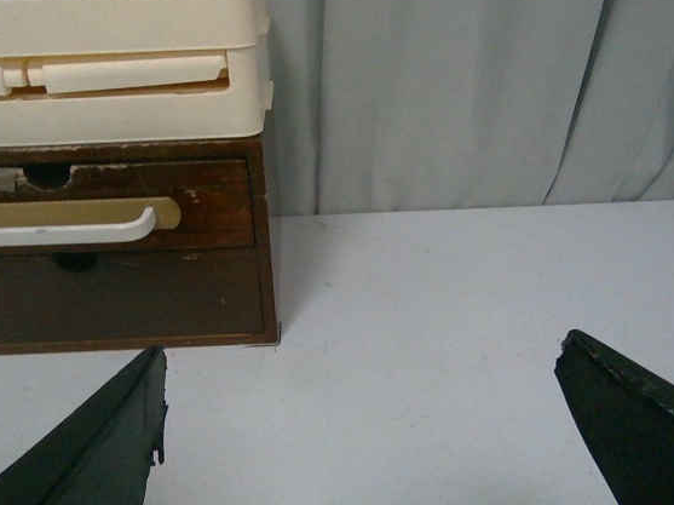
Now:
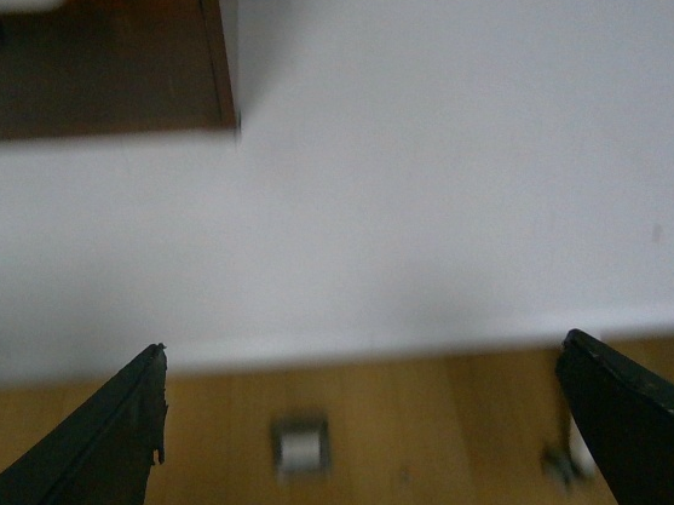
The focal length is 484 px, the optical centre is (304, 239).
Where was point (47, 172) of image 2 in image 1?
[102, 375]
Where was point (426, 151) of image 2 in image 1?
[454, 364]
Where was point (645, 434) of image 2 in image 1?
on the gripper
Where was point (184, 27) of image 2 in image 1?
[239, 255]
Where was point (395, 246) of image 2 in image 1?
[430, 459]
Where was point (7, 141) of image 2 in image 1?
[72, 345]
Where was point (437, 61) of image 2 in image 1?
[457, 281]
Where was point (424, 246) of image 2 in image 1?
[459, 460]
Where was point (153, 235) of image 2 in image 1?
[192, 440]
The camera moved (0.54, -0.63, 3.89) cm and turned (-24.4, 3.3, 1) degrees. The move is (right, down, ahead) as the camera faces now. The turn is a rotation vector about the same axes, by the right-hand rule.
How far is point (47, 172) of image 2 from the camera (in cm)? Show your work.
Same point in image 1: (102, 375)
Lens distortion: small
Corrected for the turn = (102, 375) rotated by (24.4, -3.3, -1) degrees = (75, 169)
Disparity in x = 75 - 47 = 28 px
Pixels from centre = 75 - 304 = -229 px
Depth = (focal length · move right - pixels from centre · move ahead) / disparity = (484 · 0.54 - (-229) · 3.89) / 28 = (261.36 - (-890.81)) / 28 = 1152.17 / 28 = 41.1 cm
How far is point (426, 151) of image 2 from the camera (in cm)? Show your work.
Same point in image 1: (454, 364)
Lens distortion: small
Corrected for the turn = (454, 364) rotated by (24.4, -3.3, -1) degrees = (422, 152)
Disparity in x = 422 - 426 = -4 px, too small to triangulate
Estimated depth ≈ 43.2 cm
